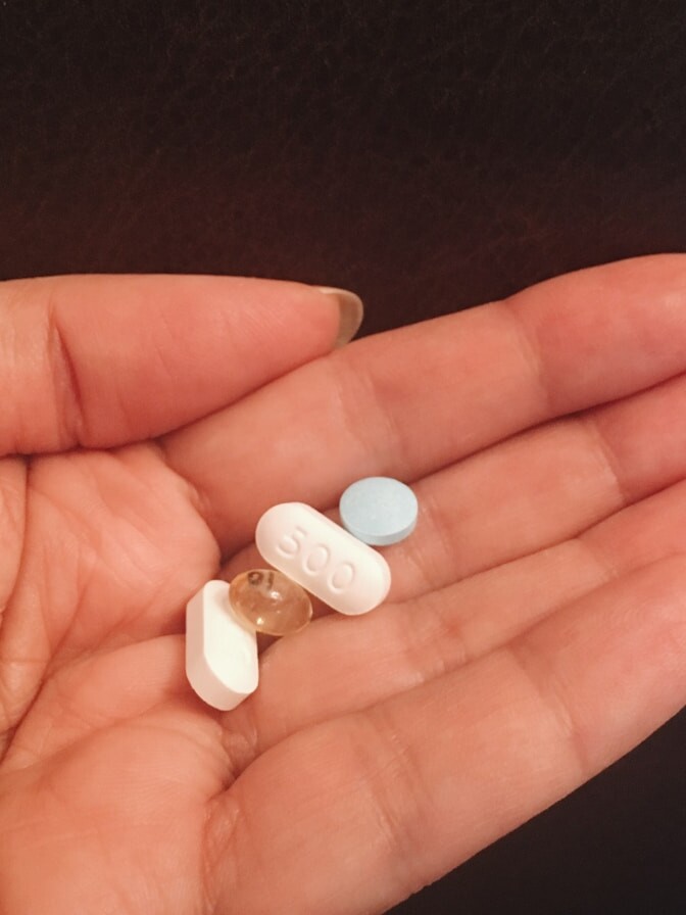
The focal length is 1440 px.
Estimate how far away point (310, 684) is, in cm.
16.4
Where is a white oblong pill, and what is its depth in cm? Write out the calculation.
Location: (218, 649)
Endpoints: (207, 582), (230, 709)
Span in pixels = √((230 − 207)² + (709 − 582)²) = 129 px
True span ≈ 1.5 cm
Distance = focal length × true span ÷ span in pixels = 1440 × 1.5 ÷ 129 = 16.7 cm
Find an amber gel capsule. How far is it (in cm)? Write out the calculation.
Location: (270, 602)
Endpoints: (231, 585), (310, 619)
Span in pixels = √((310 − 231)² + (619 − 585)²) = 86 px
True span ≈ 1.0 cm
Distance = focal length × true span ÷ span in pixels = 1440 × 1.0 ÷ 86 = 16.7 cm
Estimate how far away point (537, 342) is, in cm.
18.1
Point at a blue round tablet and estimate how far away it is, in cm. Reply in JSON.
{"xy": [379, 511], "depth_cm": 17.7}
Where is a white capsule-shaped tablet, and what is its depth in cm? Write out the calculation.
Location: (323, 558)
Endpoints: (261, 517), (384, 597)
Span in pixels = √((384 − 261)² + (597 − 517)²) = 147 px
True span ≈ 1.8 cm
Distance = focal length × true span ÷ span in pixels = 1440 × 1.8 ÷ 147 = 17.6 cm
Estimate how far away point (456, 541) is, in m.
0.180
